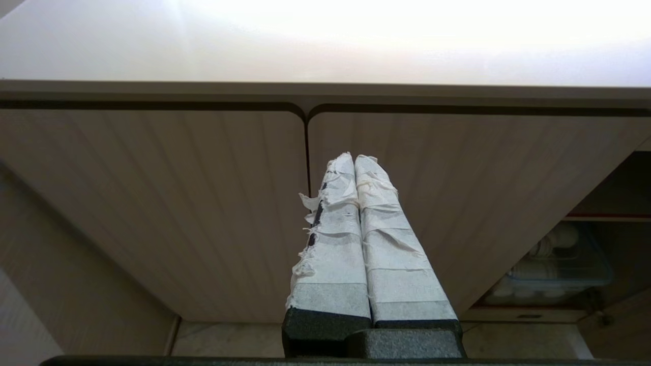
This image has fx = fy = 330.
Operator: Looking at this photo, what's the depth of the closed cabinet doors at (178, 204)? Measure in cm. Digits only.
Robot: 48.9
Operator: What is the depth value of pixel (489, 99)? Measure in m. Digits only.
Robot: 0.343
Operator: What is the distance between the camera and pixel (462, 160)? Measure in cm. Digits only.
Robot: 40.5
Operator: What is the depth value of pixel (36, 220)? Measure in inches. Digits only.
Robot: 20.8
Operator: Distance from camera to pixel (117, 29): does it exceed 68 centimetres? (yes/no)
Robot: no
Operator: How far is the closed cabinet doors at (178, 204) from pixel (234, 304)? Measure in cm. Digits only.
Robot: 45.5
